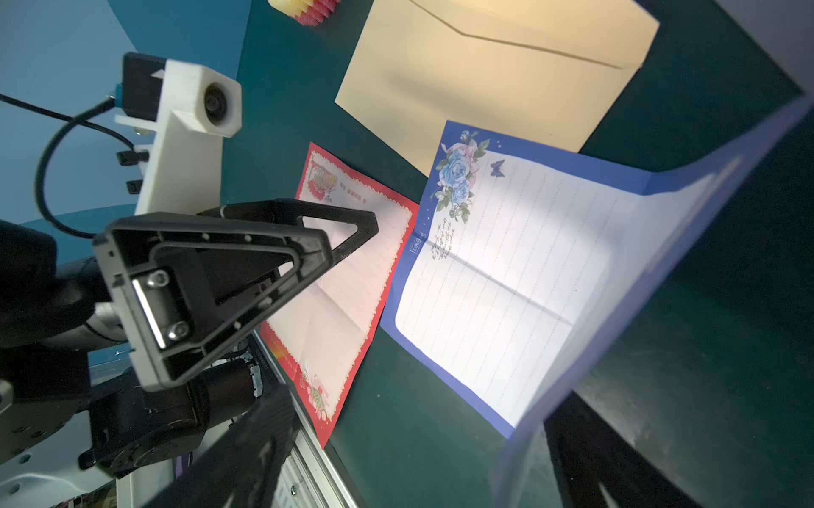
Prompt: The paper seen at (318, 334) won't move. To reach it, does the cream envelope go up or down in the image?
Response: Down

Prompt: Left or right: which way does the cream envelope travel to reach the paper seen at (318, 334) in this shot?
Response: Left

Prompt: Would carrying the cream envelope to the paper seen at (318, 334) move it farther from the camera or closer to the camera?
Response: Farther

